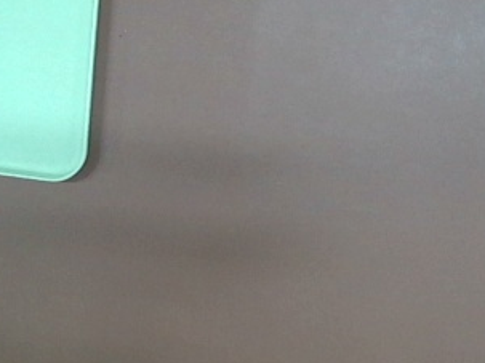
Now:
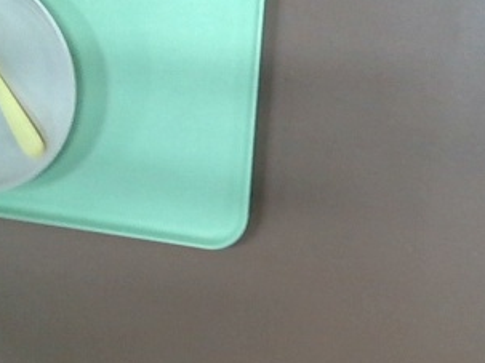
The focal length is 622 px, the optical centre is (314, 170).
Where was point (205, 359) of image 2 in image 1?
[48, 286]
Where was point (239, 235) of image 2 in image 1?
[78, 170]
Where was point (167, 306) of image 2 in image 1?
[13, 238]
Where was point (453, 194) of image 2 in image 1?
[258, 133]
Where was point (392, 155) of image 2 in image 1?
[208, 101]
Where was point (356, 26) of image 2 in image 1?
out of view
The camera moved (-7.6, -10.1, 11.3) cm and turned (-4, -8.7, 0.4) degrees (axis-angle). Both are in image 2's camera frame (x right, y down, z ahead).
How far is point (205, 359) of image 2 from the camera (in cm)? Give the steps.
Same point in image 1: (48, 286)
Lens distortion: small
Without the rotation = (48, 286) rotated by (4, 8.7, -0.4) degrees = (156, 238)
Shift in y = 238 - 359 = -121 px
Pixels from centre = 238 - 170 = 68 px
Depth = (focal length * move down - pixels from centre * move ahead) / shift = (622 * (-10.1) - 68 * 11.3) / (-121) = (-6282.2 - 768.4) / (-121) = -7050.6 / (-121) = 58.3 cm
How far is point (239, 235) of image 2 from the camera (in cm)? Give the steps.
Same point in image 1: (78, 170)
Lens distortion: small
Without the rotation = (78, 170) rotated by (4, 8.7, -0.4) degrees = (180, 129)
Shift in y = 129 - 235 = -106 px
Pixels from centre = 129 - 170 = -41 px
Depth = (focal length * move down - pixels from centre * move ahead) / shift = (622 * (-10.1) - (-41) * 11.3) / (-106) = (-6282.2 - (-463.3)) / (-106) = -5818.9 / (-106) = 54.9 cm
